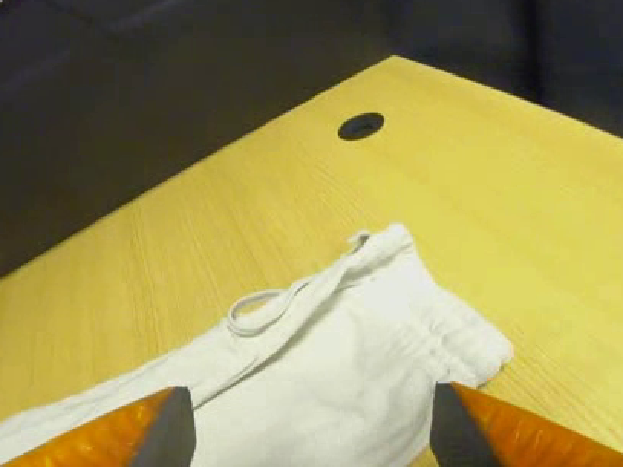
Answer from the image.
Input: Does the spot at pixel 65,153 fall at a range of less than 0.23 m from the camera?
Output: no
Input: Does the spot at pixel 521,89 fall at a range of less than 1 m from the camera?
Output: yes
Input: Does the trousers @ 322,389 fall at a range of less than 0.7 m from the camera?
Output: yes
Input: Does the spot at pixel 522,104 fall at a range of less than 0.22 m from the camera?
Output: no
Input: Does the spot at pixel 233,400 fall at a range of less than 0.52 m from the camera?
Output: yes
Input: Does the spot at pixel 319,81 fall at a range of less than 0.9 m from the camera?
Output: yes
